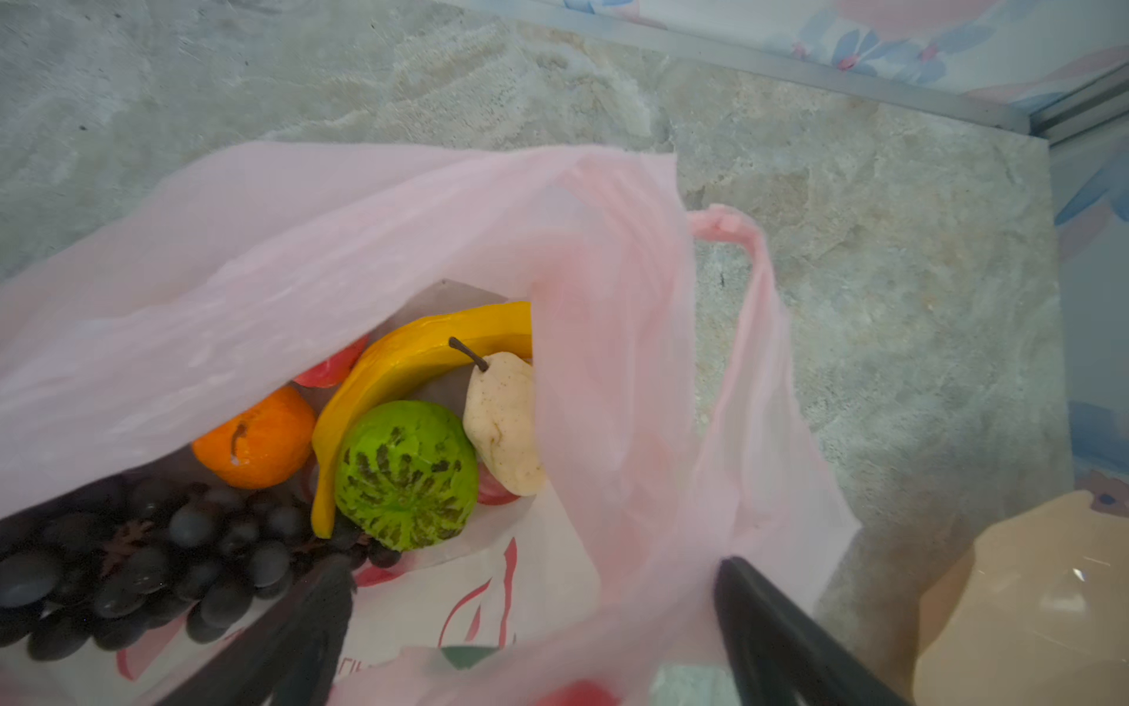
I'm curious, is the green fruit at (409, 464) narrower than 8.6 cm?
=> Yes.
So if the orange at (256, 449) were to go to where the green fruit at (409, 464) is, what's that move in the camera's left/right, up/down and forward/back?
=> Right by 7.7 cm, then down by 0.4 cm, then back by 1.1 cm.
